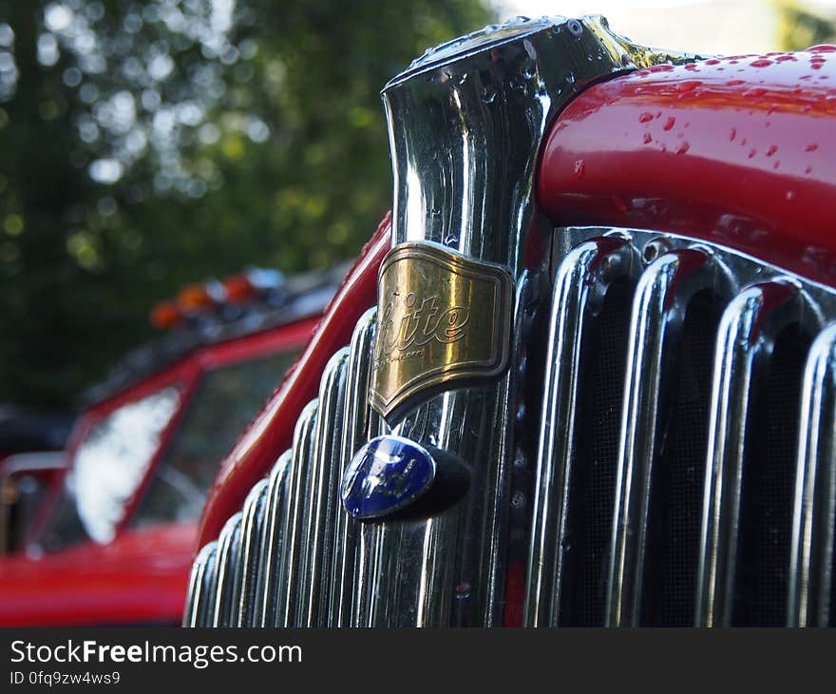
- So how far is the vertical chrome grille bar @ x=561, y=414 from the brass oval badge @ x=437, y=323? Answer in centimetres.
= 8.7
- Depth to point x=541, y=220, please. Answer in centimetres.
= 103.7
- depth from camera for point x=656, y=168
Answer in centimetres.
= 97.7
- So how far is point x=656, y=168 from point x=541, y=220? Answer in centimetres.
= 8.7
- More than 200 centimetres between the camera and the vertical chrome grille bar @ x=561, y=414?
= nope
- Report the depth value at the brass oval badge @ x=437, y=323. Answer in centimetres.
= 101.7
